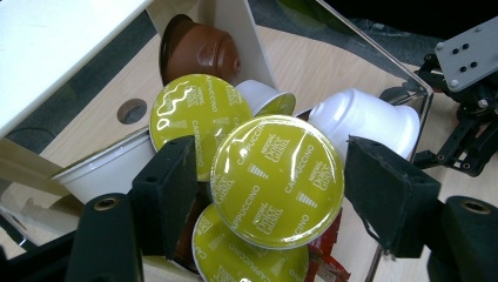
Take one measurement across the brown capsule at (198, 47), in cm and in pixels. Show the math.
Actual size ~ 4.1 cm
Opposite edges: (160, 50), (235, 46)
Size in pixels = sqrt((235 - 160)**2 + (50 - 46)**2) = 75 px
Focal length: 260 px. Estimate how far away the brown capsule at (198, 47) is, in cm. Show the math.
Depth = focal length * actual size / size in pixels = 260 * 4.1 / 75 = 14.2 cm
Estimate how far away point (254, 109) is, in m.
0.14
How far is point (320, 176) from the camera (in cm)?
8.7
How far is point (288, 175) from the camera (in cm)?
8.7
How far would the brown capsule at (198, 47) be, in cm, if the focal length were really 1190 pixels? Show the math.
Depth = focal length * actual size / size in pixels = 1190 * 4.1 / 75 = 65.1 cm
